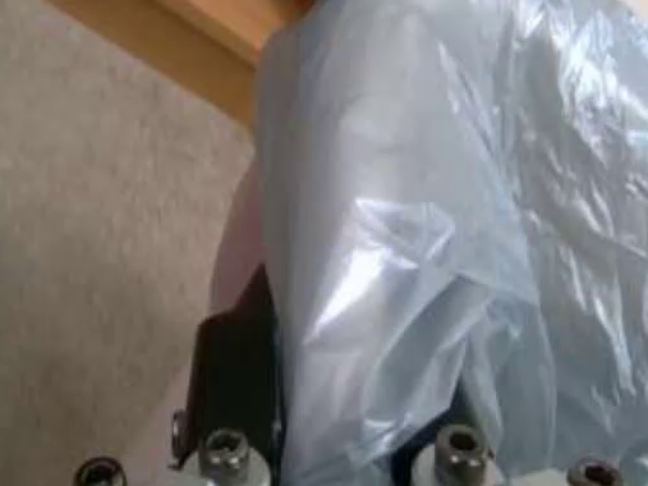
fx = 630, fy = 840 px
I want to know how far the spot at pixel [156, 328] is from the camera. Answer in millimeters. Just the number.
Answer: 372
Does the spot at pixel [60, 58] fall at a range of less than 850 mm from the camera?
Answer: yes
Distance of the spot at pixel [60, 58] relative to the spot at pixel [125, 210], in millimeters? Just the number.
Answer: 91
How far is the spot at pixel [122, 329] from where the picture was taken, in millimeters? Just the number.
Answer: 358
